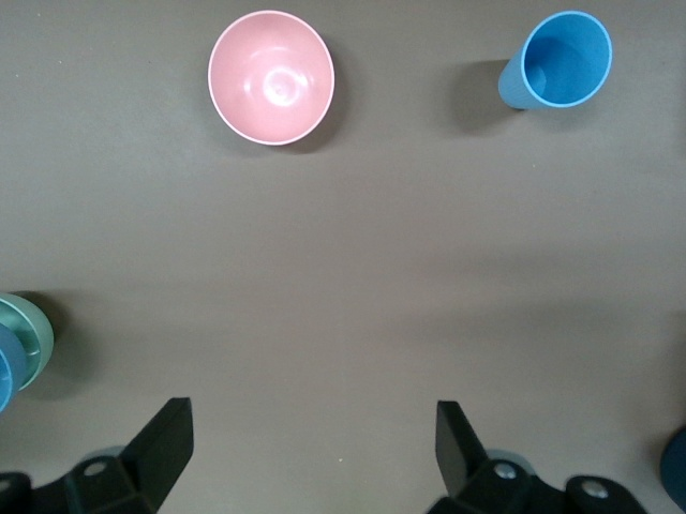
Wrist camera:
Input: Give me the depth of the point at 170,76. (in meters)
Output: 0.494 m
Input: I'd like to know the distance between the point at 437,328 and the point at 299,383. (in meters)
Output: 0.201 m
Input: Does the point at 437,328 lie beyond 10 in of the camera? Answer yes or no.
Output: yes
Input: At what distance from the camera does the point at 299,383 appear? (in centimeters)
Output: 56.4 cm
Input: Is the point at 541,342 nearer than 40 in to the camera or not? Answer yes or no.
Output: yes
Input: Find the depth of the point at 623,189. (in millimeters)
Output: 502 mm
